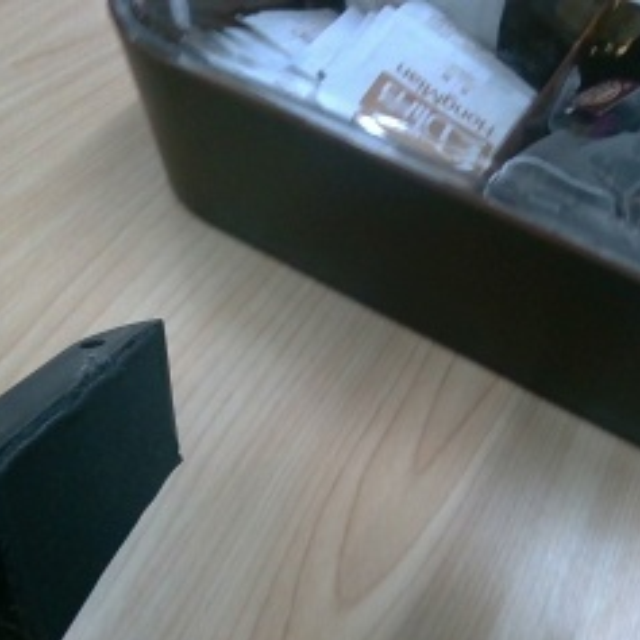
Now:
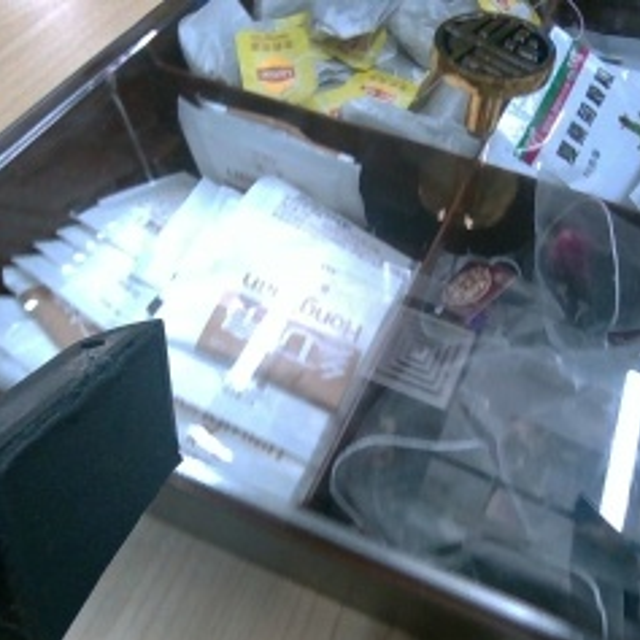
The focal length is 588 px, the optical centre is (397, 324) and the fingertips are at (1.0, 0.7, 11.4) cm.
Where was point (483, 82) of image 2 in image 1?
out of view
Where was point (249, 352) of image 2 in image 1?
[399, 124]
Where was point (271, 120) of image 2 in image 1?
out of view
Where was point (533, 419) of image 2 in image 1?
out of view
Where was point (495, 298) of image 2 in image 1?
[624, 99]
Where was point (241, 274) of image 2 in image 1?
[395, 63]
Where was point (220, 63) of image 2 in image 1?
out of view
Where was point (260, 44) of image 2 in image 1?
out of view
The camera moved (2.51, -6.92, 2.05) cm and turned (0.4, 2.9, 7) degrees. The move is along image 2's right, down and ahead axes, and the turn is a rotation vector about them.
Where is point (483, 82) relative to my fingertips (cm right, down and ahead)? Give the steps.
Match in image 1: out of view, so can't triangulate
Estimated depth ≈ 14.6 cm
Right of the camera = (x − centre x) × depth ÷ focal length = (483 − 397) × 14.6 ÷ 588 = 2.1 cm
Down from the camera = (y − centre y) × depth ÷ focal length = (82 − 324) × 14.6 ÷ 588 = -6.0 cm
Offset = (right, down, depth) − fingertips = (2.1, -6.0, 14.6) − (1.0, 0.7, 11.4) = (1.1, -6.7, 3.2) cm
Between the fingers? no
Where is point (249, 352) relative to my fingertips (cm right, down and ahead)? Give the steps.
Match in image 1: (399, 124)
Lens distortion: small
With the camera's turn undone = (399, 124) rotated by (-0.4, -2.9, -7) degrees = (345, 131)
Disparity in y = 131 − 352 = -221 px
Pixels from centre = 131 − 324 = -193 px
Depth = (focal length × move down − pixels from centre × move ahead) ÷ disparity = (588 × (-6.92) − (-193) × 2.05) ÷ (-221) = (-4068.96 − (-395.65)) ÷ (-221) = -3673.31 ÷ (-221) = 16.6 cm
Right of the camera = (x − centre x) × depth ÷ focal length = (249 − 397) × 16.6 ÷ 588 = -4.2 cm
Down from the camera = (y − centre y) × depth ÷ focal length = (352 − 324) × 16.6 ÷ 588 = 0.8 cm
Offset = (right, down, depth) − fingertips = (-4.2, 0.8, 16.6) − (1.0, 0.7, 11.4) = (-5.2, 0.1, 5.2) cm
Between the fingers? no
